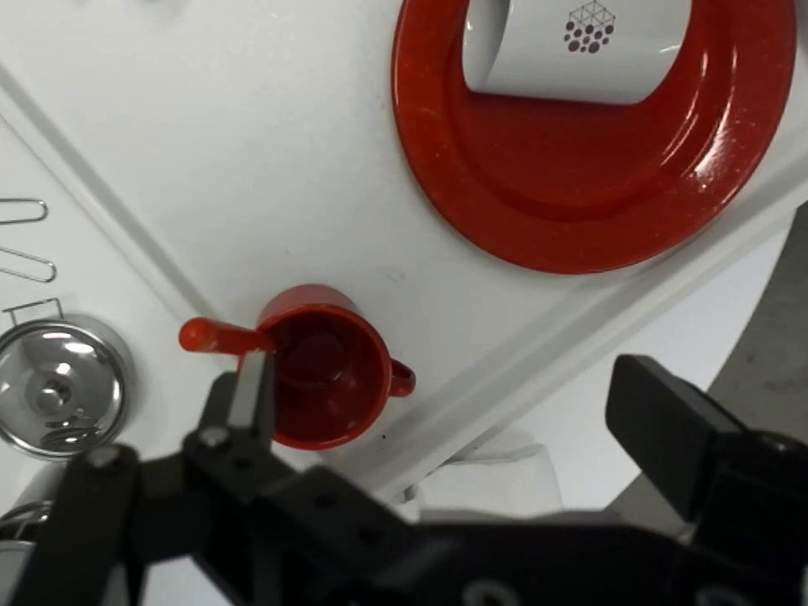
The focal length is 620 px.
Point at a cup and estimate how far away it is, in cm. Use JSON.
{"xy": [551, 49], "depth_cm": 32.4}
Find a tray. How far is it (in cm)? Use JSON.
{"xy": [199, 110], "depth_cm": 39.8}
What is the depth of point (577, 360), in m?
0.425
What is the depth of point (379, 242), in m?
0.422
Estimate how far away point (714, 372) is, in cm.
46.1
